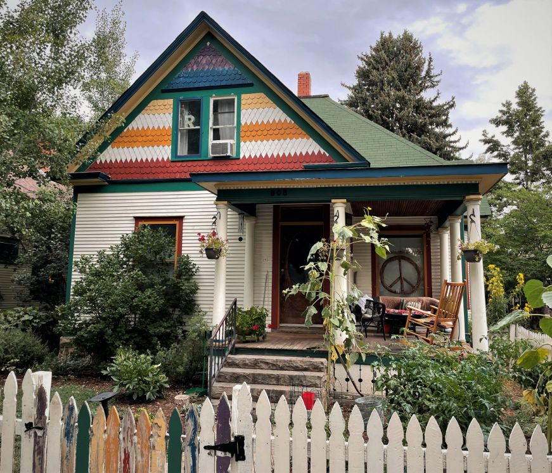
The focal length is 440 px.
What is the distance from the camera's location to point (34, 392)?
3.32 m

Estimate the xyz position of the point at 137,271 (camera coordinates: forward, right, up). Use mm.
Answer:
(9320, -2951, -734)

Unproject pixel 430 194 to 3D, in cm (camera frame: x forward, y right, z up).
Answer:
(778, 274, 75)

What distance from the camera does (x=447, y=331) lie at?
31.6 ft

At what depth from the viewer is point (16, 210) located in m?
8.66

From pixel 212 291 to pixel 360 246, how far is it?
3810 mm

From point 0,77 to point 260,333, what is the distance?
7.66m

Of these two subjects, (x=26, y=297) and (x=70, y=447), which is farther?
(x=26, y=297)

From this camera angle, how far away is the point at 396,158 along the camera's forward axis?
9.90 meters

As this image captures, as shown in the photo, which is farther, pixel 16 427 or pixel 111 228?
pixel 111 228

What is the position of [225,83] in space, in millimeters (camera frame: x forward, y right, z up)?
(10703, -1238, 3737)

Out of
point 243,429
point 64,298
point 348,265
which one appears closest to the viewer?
point 243,429

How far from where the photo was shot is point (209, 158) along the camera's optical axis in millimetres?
10609

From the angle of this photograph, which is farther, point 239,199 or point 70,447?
point 239,199

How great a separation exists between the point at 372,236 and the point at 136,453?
10.7ft

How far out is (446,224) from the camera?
407 inches

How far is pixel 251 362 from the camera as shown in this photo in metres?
7.43

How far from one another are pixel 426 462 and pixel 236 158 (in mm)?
8579

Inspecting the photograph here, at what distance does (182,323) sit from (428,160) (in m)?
6.45

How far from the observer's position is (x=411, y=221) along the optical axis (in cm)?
1090

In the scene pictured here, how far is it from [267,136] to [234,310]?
14.3 ft

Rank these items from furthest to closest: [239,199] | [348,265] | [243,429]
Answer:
[239,199]
[348,265]
[243,429]

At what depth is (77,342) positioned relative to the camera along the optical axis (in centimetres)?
910
